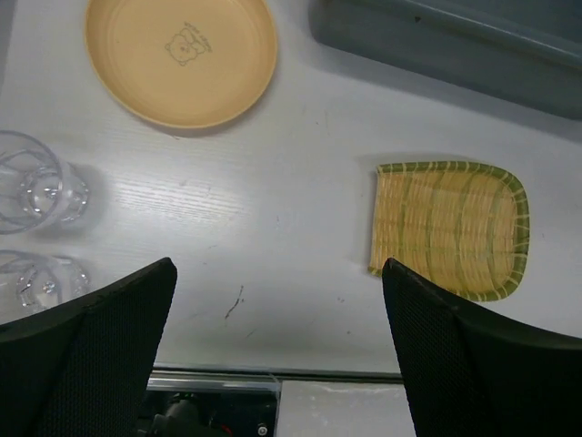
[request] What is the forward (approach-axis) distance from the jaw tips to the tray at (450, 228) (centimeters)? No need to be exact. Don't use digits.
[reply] twenty centimetres
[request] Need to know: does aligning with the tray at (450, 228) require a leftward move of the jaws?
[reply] no
